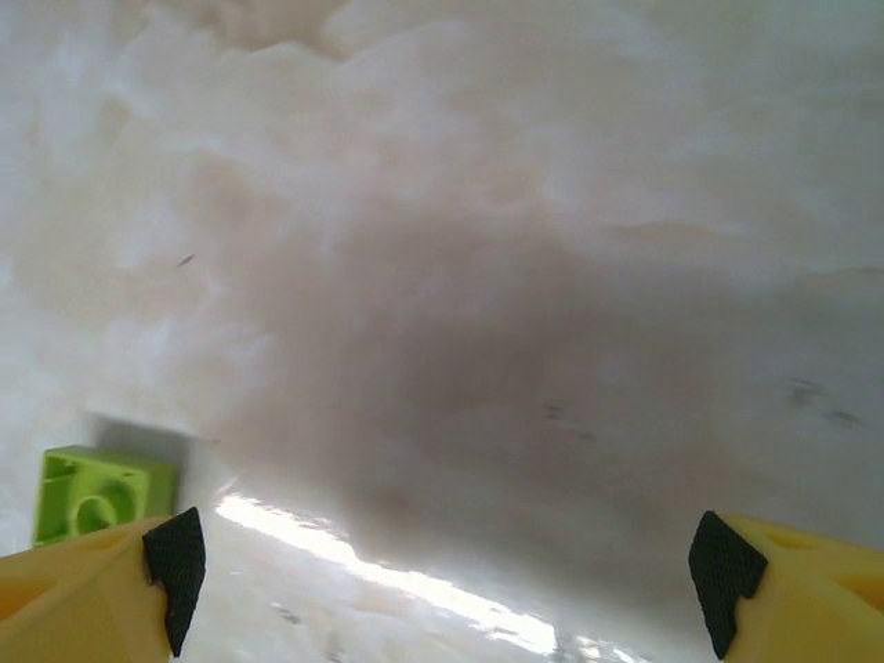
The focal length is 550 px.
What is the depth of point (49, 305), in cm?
15.5
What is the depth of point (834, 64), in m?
0.115
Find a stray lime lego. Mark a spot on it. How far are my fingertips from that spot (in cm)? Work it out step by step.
Where the fingertips would meet: at (445, 542), depth ≈ 9.3 cm
Stray lime lego: at (86, 497), depth ≈ 13.7 cm
Forward = object depth − fingertip depth = 13.7 − 9.3 = 4.4 cm
Right of the fingertips ≈ -9.1 cm
Down from the fingertips ≈ 0.6 cm
Distance = √(forward² + right² + down²) = √(4.4² + (-9.1)² + 0.6²) = 10.1 cm
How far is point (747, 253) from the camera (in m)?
0.117
